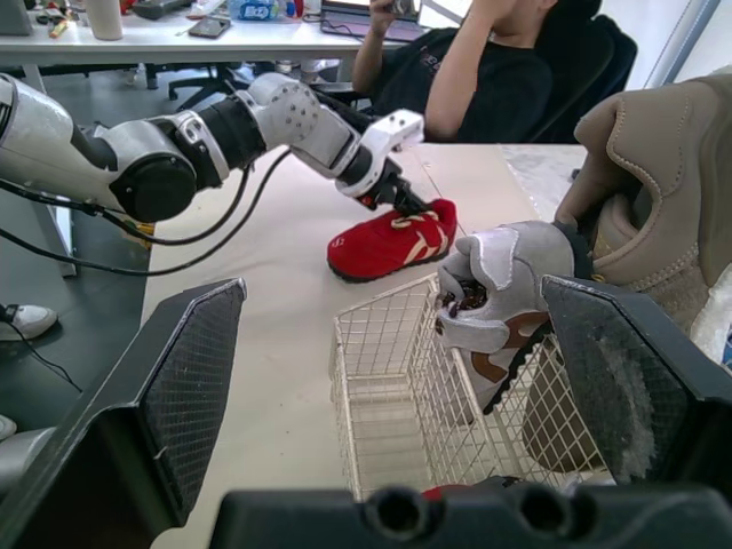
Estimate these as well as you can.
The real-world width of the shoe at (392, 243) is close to 6.4 cm.
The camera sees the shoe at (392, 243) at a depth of 49.2 cm.
